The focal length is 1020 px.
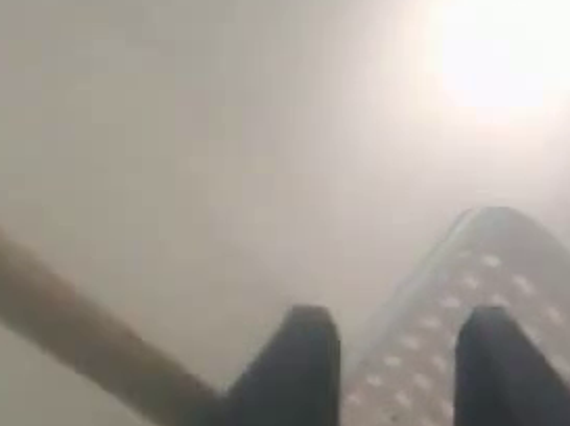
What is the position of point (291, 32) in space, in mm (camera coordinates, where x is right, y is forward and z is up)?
(2, 401, 71)

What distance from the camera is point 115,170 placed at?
307 millimetres

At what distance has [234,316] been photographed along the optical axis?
29.7 centimetres

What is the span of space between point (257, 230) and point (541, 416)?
0.237 metres

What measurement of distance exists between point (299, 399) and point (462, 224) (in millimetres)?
293

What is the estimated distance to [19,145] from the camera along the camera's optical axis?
0.968 feet

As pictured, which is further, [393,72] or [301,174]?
[393,72]

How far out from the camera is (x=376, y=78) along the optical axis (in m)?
0.414

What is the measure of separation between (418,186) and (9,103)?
153 mm

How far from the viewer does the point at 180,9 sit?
0.370m

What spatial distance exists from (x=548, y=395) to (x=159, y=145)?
0.793ft

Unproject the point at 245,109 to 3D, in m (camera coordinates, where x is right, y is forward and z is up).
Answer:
(-0.014, 0.356, 0.036)

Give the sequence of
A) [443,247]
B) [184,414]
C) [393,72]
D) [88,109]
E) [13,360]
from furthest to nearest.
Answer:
[393,72]
[443,247]
[88,109]
[13,360]
[184,414]

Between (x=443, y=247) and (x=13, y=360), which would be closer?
(x=13, y=360)

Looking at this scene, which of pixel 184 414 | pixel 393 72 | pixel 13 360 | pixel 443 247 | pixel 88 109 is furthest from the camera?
pixel 393 72

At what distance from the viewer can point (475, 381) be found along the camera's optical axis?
10.1cm

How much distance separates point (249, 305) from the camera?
0.302m

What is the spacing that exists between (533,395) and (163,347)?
0.193m

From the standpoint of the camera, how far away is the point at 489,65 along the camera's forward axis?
1.566ft

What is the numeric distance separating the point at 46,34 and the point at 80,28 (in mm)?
12

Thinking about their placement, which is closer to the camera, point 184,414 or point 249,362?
point 184,414

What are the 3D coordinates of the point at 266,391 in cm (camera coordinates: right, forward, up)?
(-0.2, 9.5, -1.6)

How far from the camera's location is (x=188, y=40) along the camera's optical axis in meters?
0.362
